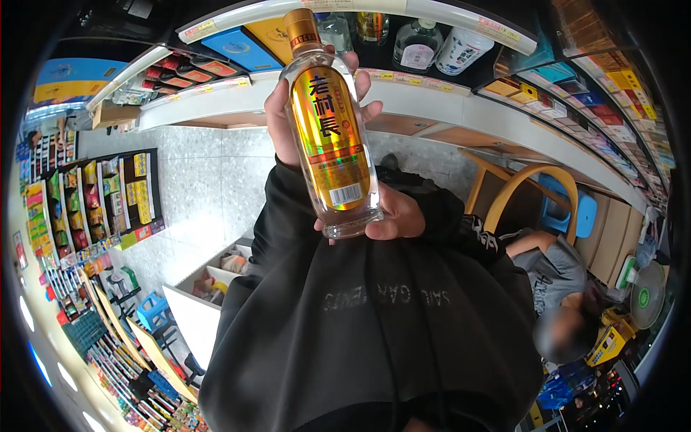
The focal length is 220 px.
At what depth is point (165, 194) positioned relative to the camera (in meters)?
1.52

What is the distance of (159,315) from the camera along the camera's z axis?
79.62 inches

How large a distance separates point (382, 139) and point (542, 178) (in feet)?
4.11

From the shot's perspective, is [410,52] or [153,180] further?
[153,180]

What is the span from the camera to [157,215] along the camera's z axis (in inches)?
59.91

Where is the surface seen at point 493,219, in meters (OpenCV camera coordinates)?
(0.514, 0.006, 0.653)

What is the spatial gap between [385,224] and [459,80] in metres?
0.45

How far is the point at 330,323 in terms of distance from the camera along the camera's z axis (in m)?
0.19

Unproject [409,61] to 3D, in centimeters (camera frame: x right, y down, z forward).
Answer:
(13.3, -33.3, 37.0)

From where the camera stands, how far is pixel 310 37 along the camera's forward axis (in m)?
0.16

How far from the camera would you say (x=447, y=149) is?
4.033 feet

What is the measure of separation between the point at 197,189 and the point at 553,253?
224.9cm

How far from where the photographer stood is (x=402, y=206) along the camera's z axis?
0.814ft

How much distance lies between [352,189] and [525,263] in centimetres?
89.1

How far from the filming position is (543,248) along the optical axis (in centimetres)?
60.3

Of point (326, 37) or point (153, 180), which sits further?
point (153, 180)

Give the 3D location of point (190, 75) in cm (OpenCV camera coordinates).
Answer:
(-41.6, -38.0, 38.4)

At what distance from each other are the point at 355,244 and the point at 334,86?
7.11 inches

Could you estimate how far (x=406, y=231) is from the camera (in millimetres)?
233

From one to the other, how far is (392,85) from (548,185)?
1.44 m
